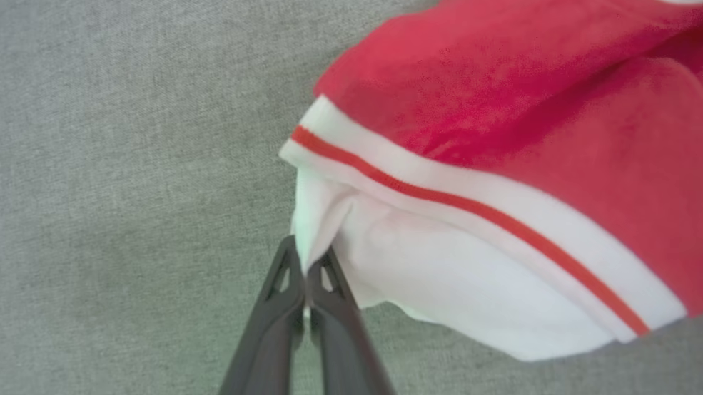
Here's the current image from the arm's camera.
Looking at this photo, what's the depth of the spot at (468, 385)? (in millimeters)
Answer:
144 mm.
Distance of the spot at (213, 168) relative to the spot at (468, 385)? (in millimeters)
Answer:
139 mm.
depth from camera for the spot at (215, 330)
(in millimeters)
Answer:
154 mm.
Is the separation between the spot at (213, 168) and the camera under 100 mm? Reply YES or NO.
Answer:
NO.
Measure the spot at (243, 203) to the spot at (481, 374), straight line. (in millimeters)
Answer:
120 mm.
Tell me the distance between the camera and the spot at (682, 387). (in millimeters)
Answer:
138 mm.
